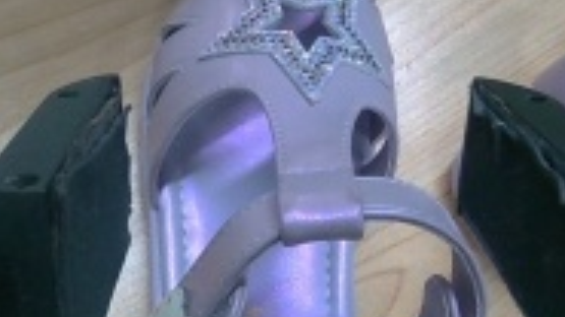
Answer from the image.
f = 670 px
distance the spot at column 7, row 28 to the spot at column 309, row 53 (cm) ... 10.1
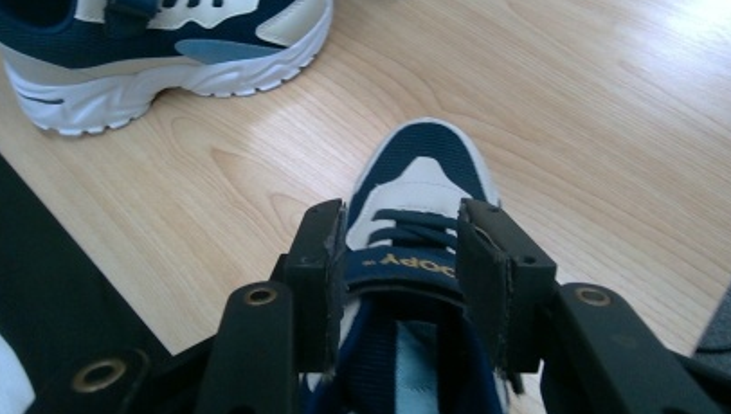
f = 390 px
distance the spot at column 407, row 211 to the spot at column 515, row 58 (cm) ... 17.2
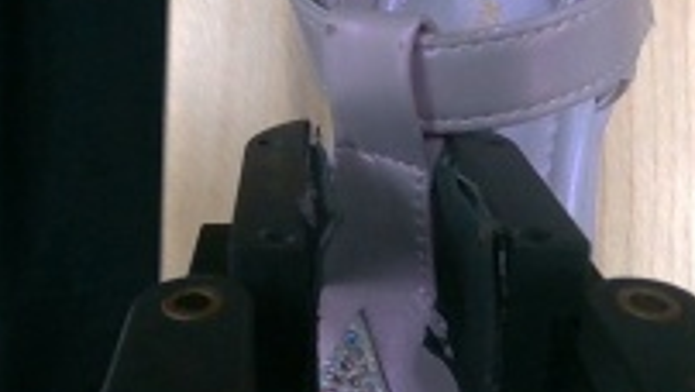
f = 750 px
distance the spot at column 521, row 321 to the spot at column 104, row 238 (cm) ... 22.4
